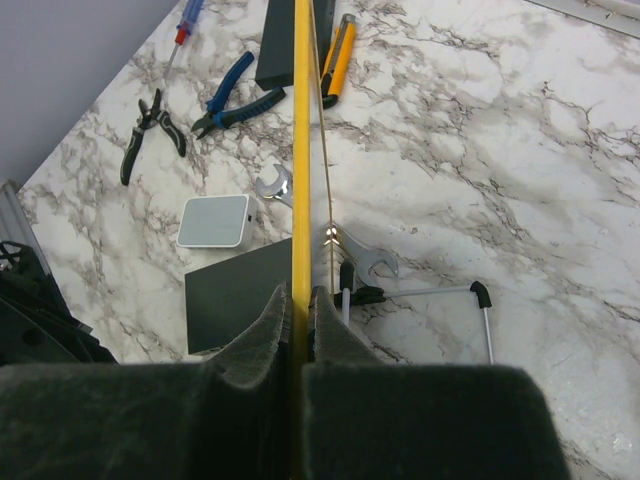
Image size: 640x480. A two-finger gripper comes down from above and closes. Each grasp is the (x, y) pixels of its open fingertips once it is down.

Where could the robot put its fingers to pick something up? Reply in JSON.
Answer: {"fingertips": [[207, 257], [218, 194]]}

